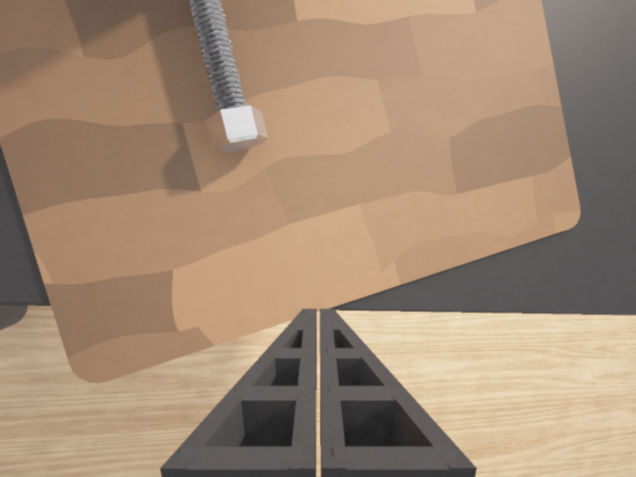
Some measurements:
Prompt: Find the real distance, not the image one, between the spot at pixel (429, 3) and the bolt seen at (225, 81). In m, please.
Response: 0.148 meters

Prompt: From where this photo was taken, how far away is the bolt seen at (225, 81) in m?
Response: 0.176 meters

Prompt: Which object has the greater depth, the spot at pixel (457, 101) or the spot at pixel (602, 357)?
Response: the spot at pixel (602, 357)

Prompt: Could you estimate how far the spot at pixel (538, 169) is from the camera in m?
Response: 0.255 meters

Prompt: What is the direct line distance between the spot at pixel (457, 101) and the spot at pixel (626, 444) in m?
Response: 1.733 meters

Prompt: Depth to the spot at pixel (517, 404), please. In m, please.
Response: 1.178 meters

